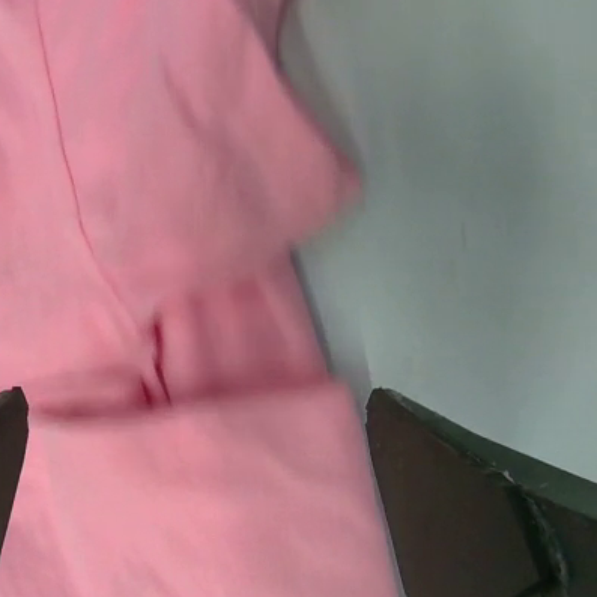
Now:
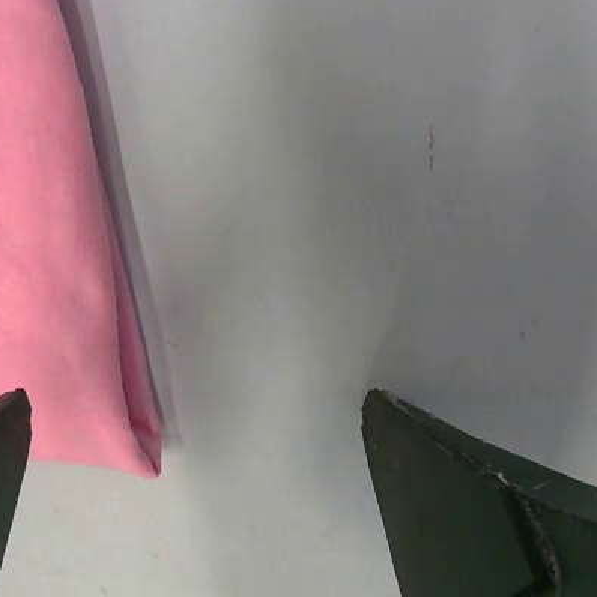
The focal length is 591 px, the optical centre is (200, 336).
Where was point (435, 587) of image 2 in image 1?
on the gripper
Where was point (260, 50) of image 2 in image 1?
hidden
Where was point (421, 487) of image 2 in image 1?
on the gripper
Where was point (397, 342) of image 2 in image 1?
out of view
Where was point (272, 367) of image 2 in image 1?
out of view
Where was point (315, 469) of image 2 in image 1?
out of view
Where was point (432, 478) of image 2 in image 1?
on the gripper
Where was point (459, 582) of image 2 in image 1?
on the gripper
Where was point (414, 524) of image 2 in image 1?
on the gripper
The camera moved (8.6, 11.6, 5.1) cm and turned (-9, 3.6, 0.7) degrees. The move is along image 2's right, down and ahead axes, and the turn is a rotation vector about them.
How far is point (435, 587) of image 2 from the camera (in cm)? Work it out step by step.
Same point in image 1: it moves with the camera, so can't triangulate
Depth ≈ 10.4 cm
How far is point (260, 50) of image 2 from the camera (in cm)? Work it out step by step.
Same point in image 1: hidden, so can't triangulate
Depth ≈ 14.2 cm
